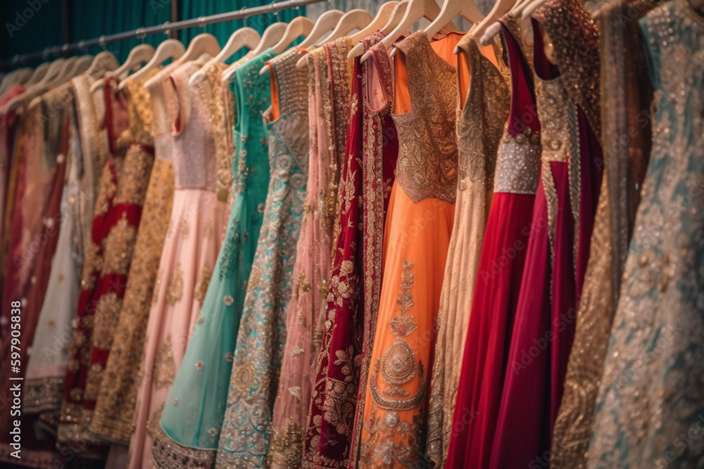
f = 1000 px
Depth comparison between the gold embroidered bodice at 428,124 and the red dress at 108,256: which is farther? The red dress, it's more distant.
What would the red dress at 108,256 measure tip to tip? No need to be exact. around 1.1 meters
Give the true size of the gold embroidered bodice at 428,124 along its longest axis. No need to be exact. Somewhere around 0.4 meters.
